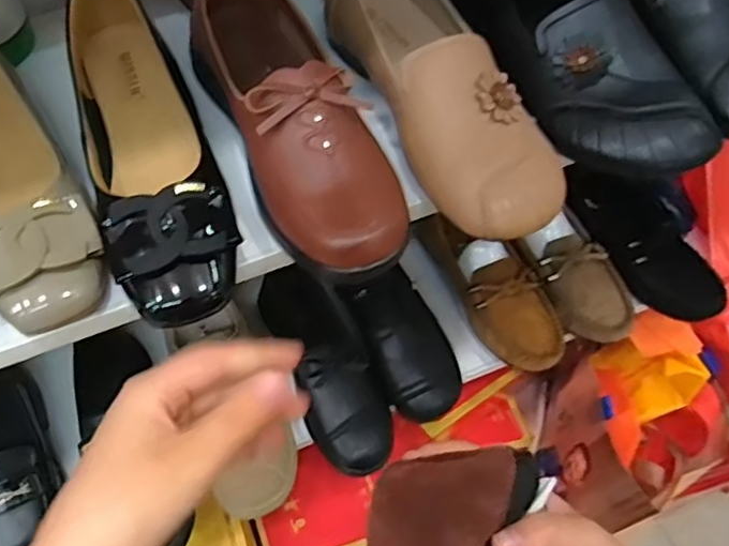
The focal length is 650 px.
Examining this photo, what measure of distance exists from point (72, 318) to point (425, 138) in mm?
226

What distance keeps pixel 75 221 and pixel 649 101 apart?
0.341 m

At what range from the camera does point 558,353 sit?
27.64 inches

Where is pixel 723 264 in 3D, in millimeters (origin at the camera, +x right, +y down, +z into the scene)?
(405, -10, 833)

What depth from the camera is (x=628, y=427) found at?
775 millimetres

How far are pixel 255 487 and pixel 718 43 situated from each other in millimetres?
478

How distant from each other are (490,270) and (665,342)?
0.231m

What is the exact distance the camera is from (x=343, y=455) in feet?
2.045

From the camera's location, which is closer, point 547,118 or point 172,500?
point 172,500

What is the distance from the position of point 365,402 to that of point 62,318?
1.202ft

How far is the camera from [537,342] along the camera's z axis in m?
0.701

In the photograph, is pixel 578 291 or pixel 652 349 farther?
pixel 652 349

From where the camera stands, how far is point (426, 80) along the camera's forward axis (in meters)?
0.387

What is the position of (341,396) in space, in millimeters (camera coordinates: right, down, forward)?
(-26, 120, 637)

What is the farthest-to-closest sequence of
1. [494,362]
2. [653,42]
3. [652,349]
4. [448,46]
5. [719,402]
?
1. [719,402]
2. [652,349]
3. [494,362]
4. [653,42]
5. [448,46]

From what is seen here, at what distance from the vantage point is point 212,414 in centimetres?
25.5

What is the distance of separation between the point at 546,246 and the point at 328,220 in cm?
45.1

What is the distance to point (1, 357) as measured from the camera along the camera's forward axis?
0.338 metres

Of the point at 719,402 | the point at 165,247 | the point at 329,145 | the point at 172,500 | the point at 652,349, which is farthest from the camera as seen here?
the point at 719,402

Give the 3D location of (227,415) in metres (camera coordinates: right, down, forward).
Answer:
(-0.056, 0.058, 0.257)

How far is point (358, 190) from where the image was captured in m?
0.355

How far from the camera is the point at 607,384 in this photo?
829 mm

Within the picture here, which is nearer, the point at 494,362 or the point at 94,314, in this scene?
the point at 94,314
